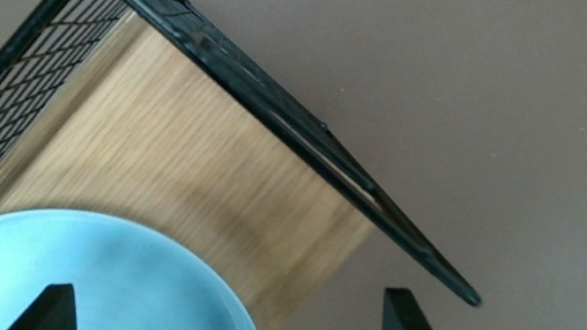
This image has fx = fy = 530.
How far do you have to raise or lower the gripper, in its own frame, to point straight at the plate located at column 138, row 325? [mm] down: 47 mm
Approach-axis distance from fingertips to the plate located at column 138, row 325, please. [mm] 70 mm
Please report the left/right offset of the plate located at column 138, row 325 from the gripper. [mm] left: 49 mm
